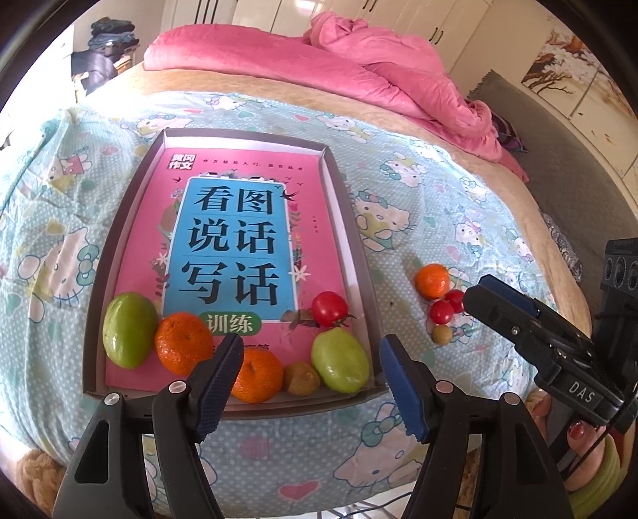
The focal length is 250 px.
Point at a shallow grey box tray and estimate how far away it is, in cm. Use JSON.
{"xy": [361, 255], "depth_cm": 22.4}
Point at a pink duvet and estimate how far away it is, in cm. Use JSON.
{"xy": [359, 72], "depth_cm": 57.2}
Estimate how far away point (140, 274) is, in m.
0.172
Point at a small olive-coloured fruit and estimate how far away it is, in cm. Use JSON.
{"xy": [442, 333], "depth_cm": 24.1}
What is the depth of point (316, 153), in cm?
30.5
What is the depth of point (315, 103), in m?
0.452
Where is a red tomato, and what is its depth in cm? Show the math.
Position in the image: (328, 308)
Edge pixels: (315, 321), (342, 297)
Size in the image = sqrt((342 - 315)^2 + (321 - 297)^2) = 36 px
Physical size ≈ 2.9 cm
Distance = focal length * physical size / size in the image = 250 * 2.9 / 36 = 20.1 cm
